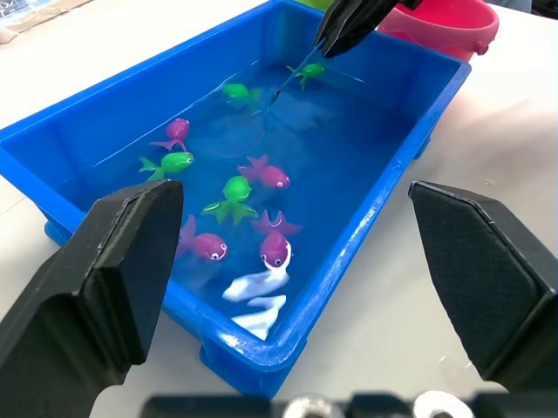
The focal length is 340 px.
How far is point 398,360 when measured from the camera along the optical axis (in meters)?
0.20

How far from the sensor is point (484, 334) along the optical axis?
0.224ft

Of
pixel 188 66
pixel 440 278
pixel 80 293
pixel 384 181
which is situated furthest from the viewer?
pixel 188 66

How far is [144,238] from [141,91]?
0.708 feet

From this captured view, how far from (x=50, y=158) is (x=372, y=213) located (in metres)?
0.20

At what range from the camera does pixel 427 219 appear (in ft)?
0.30

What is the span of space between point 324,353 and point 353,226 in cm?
7.9

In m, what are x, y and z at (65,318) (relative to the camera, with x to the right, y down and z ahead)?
(-0.035, 0.018, 0.055)

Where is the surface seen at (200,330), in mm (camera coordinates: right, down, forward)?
(-32, 49, 135)

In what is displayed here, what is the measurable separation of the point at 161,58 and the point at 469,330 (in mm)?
262

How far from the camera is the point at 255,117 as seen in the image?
1.037 ft

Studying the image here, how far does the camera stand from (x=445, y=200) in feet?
0.27

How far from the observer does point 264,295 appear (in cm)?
20.3

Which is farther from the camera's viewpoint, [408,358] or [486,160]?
[486,160]

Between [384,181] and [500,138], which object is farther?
[500,138]

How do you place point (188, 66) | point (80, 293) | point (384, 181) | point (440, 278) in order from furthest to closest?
point (188, 66) → point (384, 181) → point (440, 278) → point (80, 293)

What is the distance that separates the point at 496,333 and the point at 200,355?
15.7 cm

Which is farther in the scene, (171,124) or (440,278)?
(171,124)

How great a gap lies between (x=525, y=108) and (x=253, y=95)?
327mm

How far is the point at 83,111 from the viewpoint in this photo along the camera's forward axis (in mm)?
219

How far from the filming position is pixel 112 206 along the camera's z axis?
0.07 m

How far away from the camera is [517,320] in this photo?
0.06m

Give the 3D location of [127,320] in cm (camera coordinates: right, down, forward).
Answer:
(-2.8, 2.1, 6.3)
